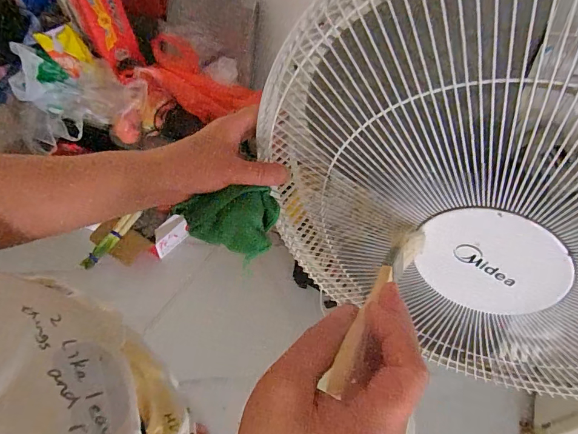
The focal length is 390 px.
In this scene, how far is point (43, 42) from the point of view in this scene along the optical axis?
53.72 inches

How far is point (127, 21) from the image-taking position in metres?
1.38

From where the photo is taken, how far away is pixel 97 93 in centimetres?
146.0

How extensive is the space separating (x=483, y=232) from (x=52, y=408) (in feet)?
0.99

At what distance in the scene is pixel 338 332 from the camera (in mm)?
209

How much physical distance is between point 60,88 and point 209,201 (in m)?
1.43

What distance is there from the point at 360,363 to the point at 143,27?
1559 mm

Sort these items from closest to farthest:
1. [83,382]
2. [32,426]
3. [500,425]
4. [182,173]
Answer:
[32,426]
[83,382]
[182,173]
[500,425]

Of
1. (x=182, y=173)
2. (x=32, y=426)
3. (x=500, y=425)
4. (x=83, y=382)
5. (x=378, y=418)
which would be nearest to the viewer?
(x=378, y=418)

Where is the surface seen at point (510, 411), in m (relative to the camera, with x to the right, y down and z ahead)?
(0.766, 0.673, 1.334)

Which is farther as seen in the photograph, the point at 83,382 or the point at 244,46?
the point at 244,46

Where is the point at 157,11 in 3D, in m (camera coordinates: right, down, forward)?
(-0.484, -0.754, 1.418)

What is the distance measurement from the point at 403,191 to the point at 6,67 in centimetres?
163.0

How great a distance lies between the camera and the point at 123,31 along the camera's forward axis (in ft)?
4.59

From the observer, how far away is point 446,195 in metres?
0.28

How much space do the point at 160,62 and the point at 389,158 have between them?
1.34m

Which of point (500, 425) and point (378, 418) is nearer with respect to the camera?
point (378, 418)

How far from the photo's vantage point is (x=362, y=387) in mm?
182

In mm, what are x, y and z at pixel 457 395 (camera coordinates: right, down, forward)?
(635, 673, 1456)

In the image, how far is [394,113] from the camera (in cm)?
26.4

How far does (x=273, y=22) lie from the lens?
1.31 meters

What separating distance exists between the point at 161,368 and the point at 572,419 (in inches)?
50.89

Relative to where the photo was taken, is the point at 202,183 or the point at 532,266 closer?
the point at 532,266
